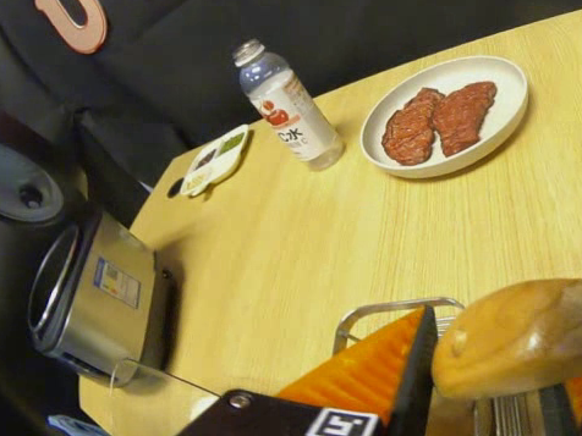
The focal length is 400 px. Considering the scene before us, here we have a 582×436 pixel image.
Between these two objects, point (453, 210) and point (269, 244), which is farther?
point (269, 244)

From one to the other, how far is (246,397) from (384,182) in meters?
0.355

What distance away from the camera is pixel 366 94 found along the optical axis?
58.9 centimetres

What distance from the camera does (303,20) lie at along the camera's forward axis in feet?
1.983

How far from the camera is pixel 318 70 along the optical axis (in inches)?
26.88

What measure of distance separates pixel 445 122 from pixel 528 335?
35.9cm

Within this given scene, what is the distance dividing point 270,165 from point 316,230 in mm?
222

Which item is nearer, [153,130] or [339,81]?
[339,81]

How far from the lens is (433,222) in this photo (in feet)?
1.099

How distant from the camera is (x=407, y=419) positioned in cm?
9.3

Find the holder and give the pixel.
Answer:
(508, 429)

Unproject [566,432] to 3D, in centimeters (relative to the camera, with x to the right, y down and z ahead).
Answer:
(5.5, 6.6, 6.8)

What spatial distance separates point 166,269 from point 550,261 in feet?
1.712

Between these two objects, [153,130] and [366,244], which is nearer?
[366,244]

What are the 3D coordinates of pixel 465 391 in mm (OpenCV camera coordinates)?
(43, 60, 99)

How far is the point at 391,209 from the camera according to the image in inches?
15.08

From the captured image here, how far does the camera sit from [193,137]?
95.1cm

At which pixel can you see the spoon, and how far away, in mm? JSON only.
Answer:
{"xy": [547, 335], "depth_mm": 76}

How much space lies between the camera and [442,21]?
515 millimetres
